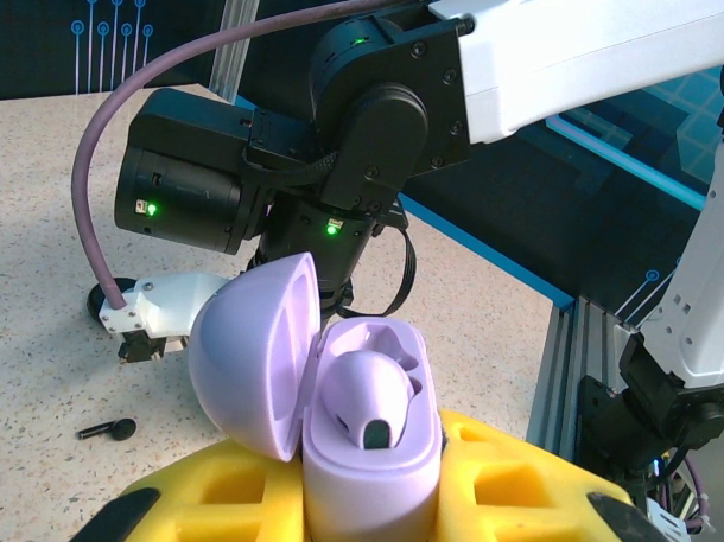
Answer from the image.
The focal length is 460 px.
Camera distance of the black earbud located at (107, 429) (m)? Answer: About 0.301 metres
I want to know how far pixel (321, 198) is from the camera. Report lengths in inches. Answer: About 8.2 inches
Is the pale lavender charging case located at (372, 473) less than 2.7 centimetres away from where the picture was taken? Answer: No
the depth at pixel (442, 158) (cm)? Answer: About 20.7 centimetres
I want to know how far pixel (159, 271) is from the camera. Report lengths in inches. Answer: About 17.1 inches
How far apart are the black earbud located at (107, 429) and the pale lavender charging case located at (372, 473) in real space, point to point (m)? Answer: About 0.305 metres
